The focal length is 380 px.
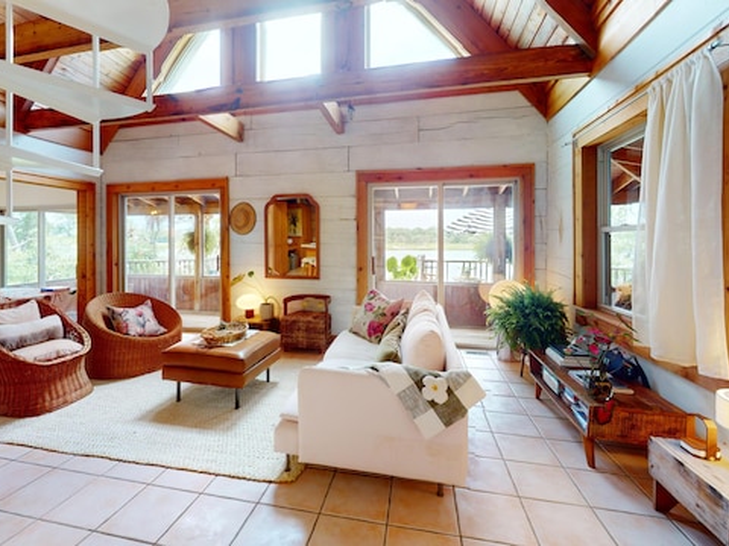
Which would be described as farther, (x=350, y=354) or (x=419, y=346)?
(x=350, y=354)

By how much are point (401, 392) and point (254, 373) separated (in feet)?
4.85

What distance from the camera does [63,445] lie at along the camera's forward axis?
2232 mm

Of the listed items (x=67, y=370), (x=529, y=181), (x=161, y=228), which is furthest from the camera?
(x=161, y=228)

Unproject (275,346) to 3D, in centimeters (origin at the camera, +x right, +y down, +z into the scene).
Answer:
(-80, 66, 336)

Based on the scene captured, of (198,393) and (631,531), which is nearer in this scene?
(631,531)

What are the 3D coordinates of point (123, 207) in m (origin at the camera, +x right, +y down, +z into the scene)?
(-3.54, -0.97, 5.38)

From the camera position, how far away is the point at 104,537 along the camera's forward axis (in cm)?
155

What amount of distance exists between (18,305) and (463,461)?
3.78m

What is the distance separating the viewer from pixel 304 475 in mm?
2053

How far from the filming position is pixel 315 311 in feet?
15.6

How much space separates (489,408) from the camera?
9.75ft

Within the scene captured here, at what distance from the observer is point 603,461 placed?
230cm

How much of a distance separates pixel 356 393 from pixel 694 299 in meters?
1.65

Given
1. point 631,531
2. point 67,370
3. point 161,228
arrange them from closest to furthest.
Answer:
point 631,531
point 67,370
point 161,228

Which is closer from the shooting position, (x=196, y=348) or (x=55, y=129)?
(x=196, y=348)

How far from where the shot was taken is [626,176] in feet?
10.0

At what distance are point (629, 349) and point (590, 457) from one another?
0.82 metres

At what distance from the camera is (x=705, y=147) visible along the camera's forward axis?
1836 millimetres

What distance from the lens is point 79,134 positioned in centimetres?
499

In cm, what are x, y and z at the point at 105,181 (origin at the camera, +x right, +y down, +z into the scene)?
(-374, -132, 526)

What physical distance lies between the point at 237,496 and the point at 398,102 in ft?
14.0

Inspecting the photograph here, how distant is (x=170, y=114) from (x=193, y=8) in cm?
164
